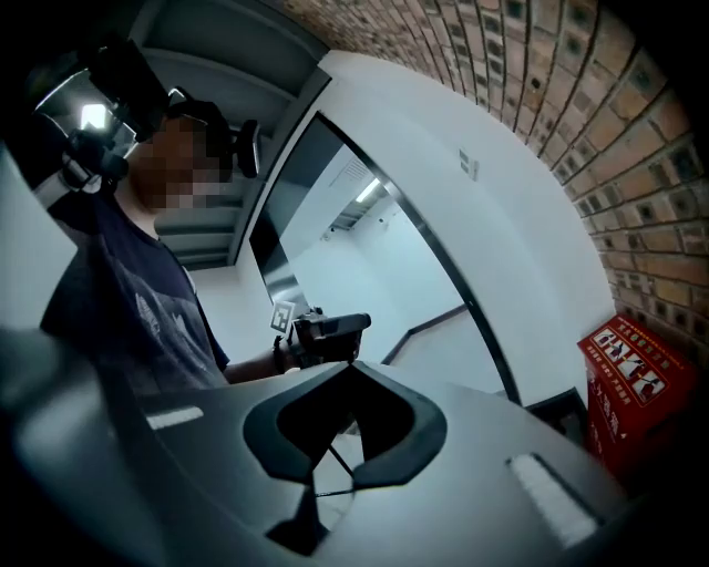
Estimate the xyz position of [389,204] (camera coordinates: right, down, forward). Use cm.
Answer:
(86.3, -182.2, 380.3)

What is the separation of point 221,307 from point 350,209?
10.879 ft

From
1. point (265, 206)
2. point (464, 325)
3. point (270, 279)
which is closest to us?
point (265, 206)

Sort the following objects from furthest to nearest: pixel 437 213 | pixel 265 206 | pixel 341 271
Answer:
pixel 341 271 → pixel 265 206 → pixel 437 213

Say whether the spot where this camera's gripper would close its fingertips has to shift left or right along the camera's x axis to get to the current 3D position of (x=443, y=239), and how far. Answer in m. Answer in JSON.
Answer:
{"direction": "right", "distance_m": 0.420}

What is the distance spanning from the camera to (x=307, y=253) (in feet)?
10.048

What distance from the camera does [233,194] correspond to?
157.3 centimetres

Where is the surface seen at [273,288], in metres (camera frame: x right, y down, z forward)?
(-0.948, 0.100, 1.874)

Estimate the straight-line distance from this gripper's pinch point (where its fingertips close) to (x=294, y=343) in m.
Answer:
0.197

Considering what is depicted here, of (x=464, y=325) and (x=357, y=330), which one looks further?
(x=464, y=325)

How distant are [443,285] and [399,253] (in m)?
1.238

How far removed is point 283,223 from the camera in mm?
2057

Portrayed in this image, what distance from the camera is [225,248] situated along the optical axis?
7.477ft

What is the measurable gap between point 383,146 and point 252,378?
3.707 ft

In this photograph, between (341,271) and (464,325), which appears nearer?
(464,325)

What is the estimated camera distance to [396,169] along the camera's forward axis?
772 mm

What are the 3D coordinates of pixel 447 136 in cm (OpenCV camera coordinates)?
(40.7, -62.5, 54.4)

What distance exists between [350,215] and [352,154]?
239.0cm

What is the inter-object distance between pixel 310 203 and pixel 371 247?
239.4 centimetres

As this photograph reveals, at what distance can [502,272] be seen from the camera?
572 mm

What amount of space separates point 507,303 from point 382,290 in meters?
3.544

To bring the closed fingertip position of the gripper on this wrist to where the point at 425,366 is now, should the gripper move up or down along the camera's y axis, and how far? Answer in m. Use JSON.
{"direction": "down", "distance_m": 1.171}

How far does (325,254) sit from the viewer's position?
339.2 cm

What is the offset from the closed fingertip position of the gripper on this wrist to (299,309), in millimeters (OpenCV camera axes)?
(-92, 1, 193)

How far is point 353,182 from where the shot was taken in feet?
7.229

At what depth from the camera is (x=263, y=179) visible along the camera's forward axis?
5.092ft

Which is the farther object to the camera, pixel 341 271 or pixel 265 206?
pixel 341 271
